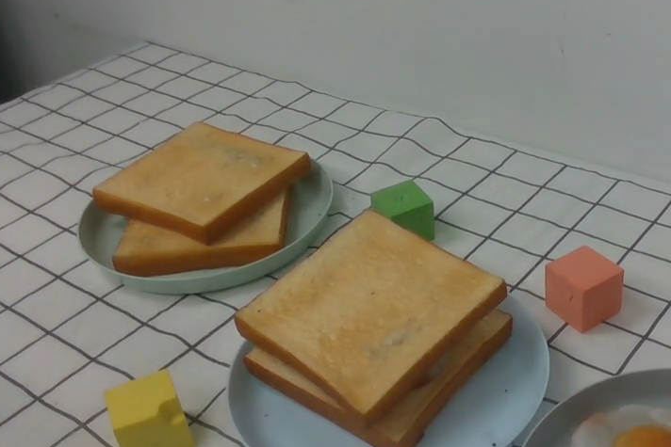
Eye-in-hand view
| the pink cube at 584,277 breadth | 0.053 m |
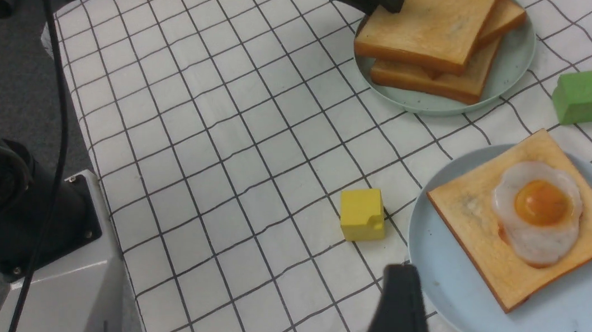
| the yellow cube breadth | 0.037 m |
